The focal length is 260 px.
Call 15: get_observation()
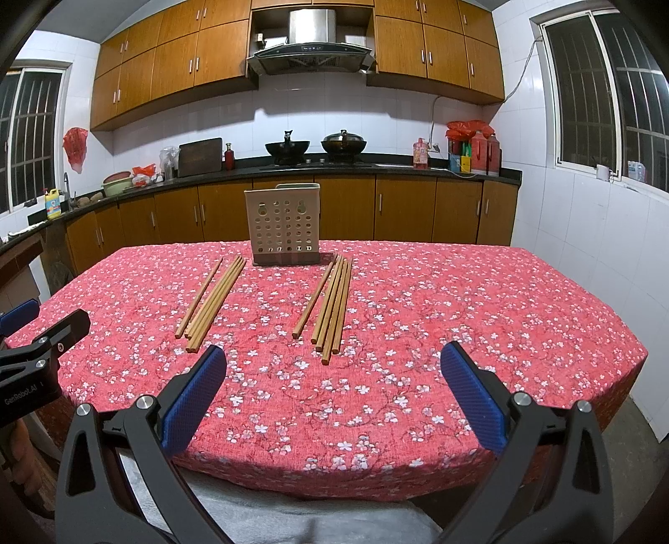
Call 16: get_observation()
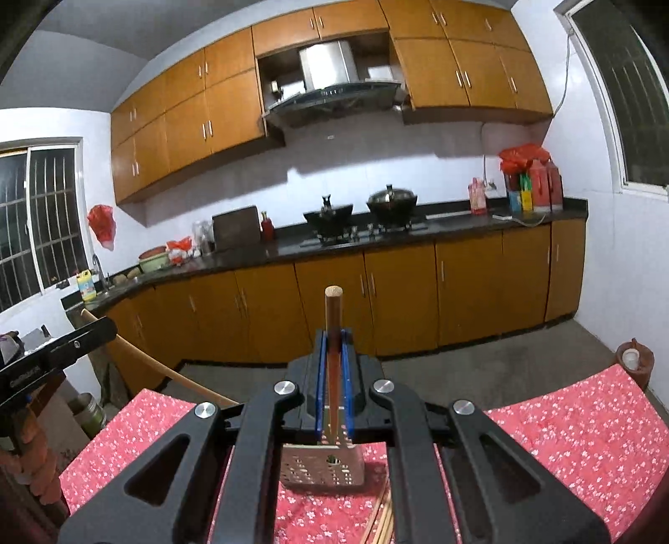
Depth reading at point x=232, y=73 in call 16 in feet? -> Around 4.2 ft.
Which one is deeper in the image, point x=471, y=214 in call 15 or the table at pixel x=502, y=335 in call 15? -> Probably point x=471, y=214 in call 15.
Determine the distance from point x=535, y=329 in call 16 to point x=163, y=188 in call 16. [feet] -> It comes to 10.5 ft.
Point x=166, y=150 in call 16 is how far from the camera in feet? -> Its depth is about 4.9 ft.
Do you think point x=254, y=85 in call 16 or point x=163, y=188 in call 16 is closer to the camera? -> It looks like point x=254, y=85 in call 16 is nearer.
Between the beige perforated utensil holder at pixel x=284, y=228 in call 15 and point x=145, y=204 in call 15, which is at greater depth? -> Point x=145, y=204 in call 15 is the more distant one.
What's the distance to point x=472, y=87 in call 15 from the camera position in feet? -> Estimated at 4.6 ft.
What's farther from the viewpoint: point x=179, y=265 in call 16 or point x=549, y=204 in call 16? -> Point x=179, y=265 in call 16 is more distant.
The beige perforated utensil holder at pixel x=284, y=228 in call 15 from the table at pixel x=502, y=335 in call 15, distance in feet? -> Somewhere around 1.3 ft.
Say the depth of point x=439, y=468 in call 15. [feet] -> It's 0.5 ft away.
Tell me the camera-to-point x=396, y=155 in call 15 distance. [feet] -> I'd say 6.4 ft.
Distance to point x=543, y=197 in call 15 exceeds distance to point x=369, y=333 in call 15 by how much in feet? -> About 3.3 ft further away.
